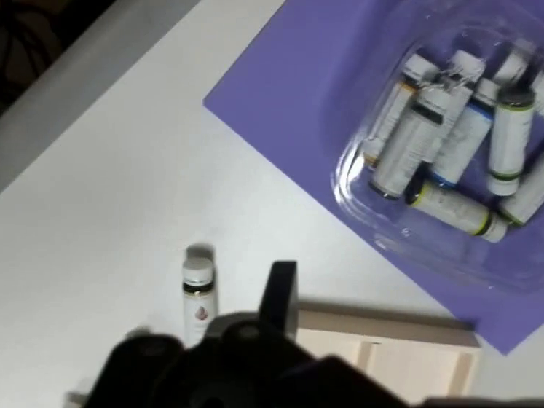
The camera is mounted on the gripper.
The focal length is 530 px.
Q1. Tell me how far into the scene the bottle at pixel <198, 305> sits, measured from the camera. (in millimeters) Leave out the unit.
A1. 413

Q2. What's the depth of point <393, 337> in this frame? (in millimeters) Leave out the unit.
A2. 427

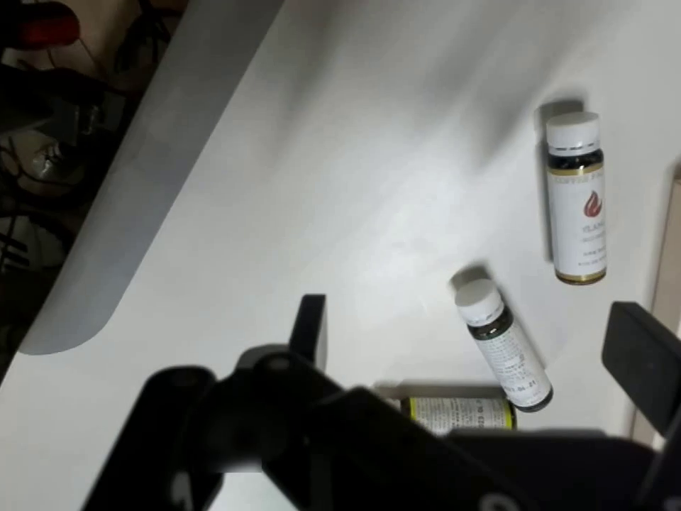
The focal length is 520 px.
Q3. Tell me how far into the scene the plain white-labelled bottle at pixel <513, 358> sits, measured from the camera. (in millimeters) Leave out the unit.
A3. 263

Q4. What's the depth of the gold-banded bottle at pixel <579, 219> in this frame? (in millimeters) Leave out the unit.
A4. 231

